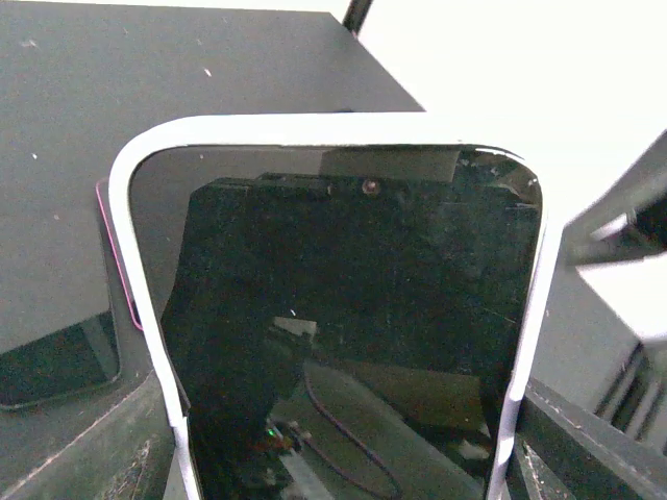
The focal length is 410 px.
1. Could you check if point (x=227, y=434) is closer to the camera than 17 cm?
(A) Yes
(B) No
A
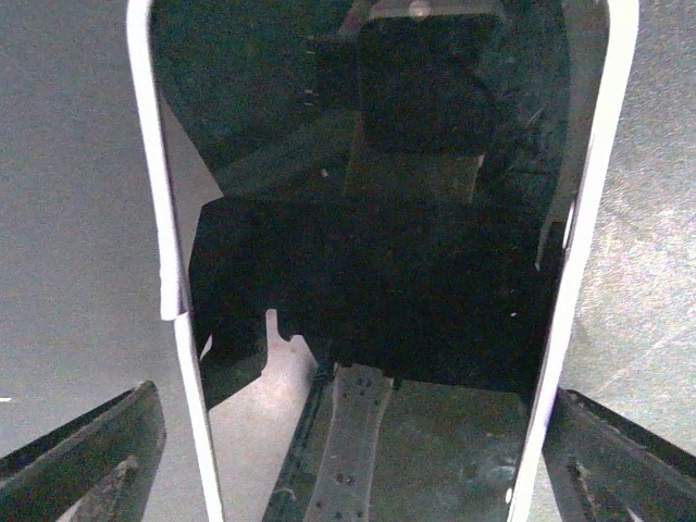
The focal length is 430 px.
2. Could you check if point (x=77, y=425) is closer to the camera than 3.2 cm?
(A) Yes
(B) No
B
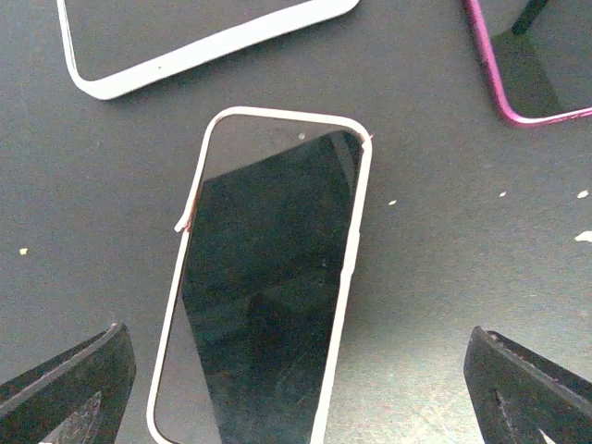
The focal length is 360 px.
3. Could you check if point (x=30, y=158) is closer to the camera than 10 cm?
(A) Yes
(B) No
B
